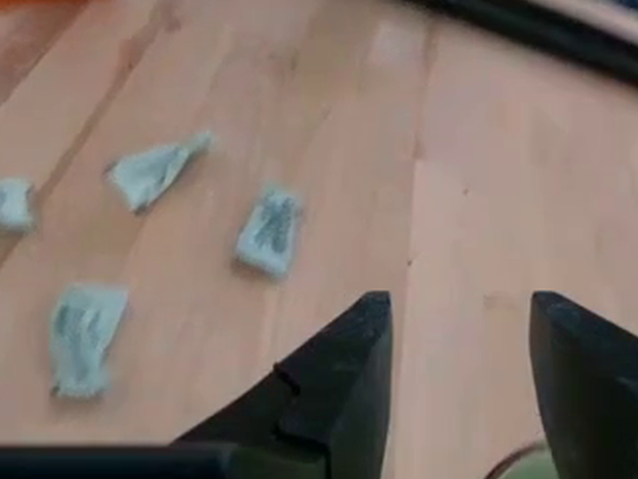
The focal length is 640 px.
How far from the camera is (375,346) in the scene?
0.083m

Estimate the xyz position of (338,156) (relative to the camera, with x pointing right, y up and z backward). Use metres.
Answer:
(0.014, 0.053, -0.404)

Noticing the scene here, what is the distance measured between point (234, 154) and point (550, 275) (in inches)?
8.18

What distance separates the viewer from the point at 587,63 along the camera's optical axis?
57.3 cm

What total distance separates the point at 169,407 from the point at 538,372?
0.685 feet

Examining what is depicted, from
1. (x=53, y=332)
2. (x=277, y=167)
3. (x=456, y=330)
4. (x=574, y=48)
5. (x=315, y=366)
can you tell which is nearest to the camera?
(x=315, y=366)

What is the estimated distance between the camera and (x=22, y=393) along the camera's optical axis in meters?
0.265

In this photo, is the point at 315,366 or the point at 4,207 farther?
the point at 4,207

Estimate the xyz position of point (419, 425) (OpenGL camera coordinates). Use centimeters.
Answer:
(4.8, -8.7, -29.8)

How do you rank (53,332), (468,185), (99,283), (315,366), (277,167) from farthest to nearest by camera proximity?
(468,185) > (277,167) > (99,283) > (53,332) > (315,366)

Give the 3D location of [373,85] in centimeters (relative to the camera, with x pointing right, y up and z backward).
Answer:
(4.2, 11.4, -46.5)

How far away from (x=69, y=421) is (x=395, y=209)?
21.0 cm

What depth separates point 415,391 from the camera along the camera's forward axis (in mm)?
310

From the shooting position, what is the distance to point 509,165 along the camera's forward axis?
0.447 m

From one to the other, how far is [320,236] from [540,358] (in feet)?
0.865

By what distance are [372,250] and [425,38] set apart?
0.832ft

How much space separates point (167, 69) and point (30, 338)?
201mm

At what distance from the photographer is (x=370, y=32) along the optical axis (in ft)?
1.675

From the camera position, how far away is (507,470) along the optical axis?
0.179 metres

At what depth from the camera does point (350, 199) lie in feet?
1.252

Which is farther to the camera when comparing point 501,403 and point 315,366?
point 501,403

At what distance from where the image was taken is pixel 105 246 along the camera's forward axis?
317 millimetres
